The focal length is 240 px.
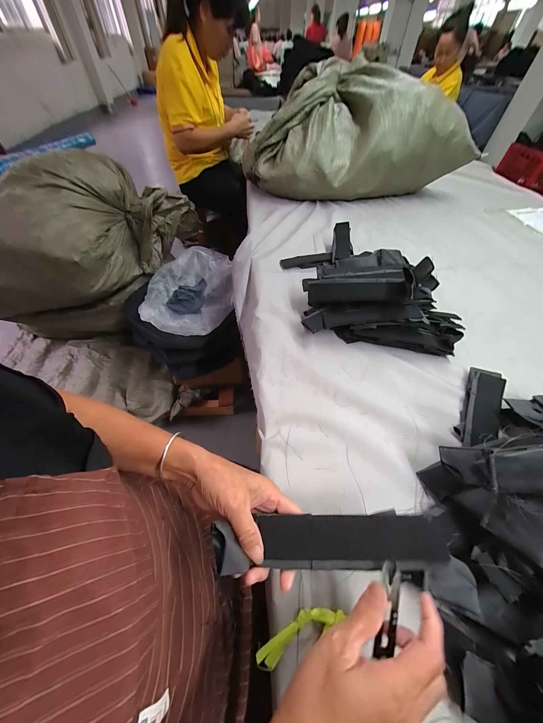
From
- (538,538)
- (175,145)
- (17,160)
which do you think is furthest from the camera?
(175,145)

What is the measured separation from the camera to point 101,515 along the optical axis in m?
0.187

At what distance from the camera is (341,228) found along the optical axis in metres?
0.699

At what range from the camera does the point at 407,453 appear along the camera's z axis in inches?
14.65

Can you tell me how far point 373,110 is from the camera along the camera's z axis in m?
0.797

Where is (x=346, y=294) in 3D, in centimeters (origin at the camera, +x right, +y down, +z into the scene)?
(15.0, -13.4, 48.1)

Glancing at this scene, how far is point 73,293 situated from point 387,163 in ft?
3.856

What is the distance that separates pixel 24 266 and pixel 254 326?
31.44 inches

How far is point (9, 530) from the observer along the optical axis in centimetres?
14.0

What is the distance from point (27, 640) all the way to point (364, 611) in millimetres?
230

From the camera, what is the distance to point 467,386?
43.6 centimetres

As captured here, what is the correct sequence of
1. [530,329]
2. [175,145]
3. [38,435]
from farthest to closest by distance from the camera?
[175,145], [530,329], [38,435]

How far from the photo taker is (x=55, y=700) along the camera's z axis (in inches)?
5.36

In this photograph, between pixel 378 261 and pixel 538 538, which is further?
pixel 378 261

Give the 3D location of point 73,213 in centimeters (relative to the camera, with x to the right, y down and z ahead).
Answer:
(-63.4, -47.3, 77.3)

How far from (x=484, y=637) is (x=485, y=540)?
3.48 inches

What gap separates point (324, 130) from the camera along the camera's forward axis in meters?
0.841

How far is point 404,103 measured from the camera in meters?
0.760

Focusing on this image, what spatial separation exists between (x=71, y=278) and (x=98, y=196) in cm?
32.7

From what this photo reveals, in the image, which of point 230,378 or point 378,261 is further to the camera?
point 230,378

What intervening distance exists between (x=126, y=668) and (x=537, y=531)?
382 millimetres

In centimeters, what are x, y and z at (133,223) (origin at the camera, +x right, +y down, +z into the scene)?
(-55.3, -55.3, 96.6)

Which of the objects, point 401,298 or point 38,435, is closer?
point 38,435
